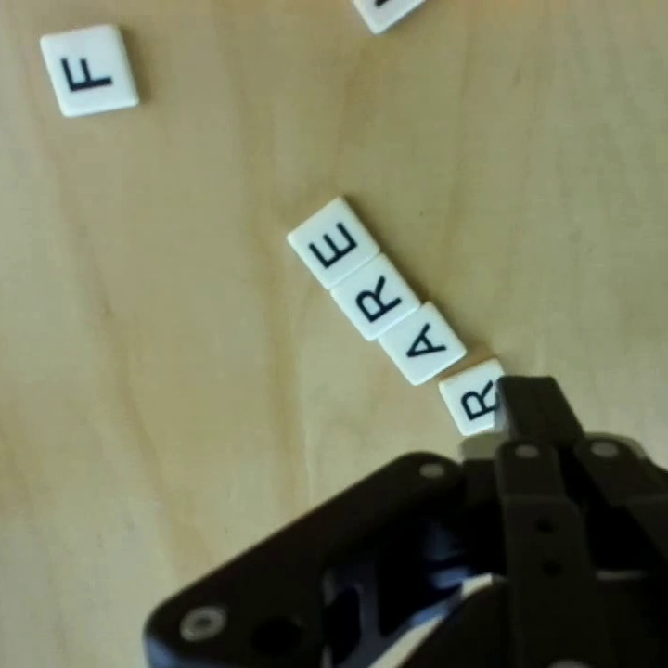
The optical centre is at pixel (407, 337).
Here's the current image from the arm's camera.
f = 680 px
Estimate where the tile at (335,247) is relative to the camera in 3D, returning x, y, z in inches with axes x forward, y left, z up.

(7.1, 0.7, 0.9)

